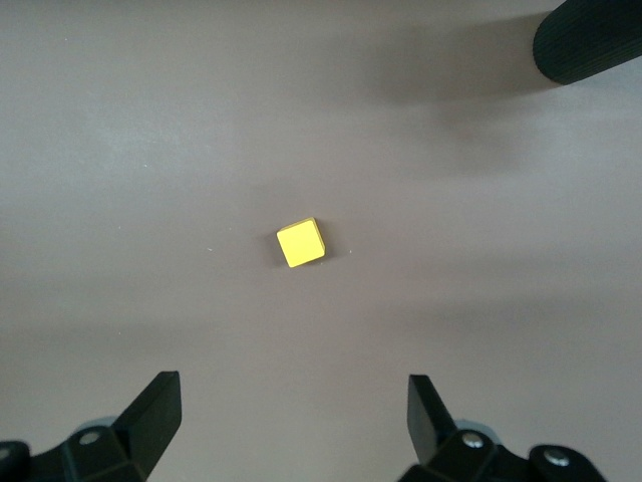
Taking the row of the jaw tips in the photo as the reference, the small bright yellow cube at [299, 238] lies above it.
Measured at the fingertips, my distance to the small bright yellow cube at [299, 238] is 33.6 cm.
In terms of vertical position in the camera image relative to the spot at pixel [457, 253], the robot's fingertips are further down.
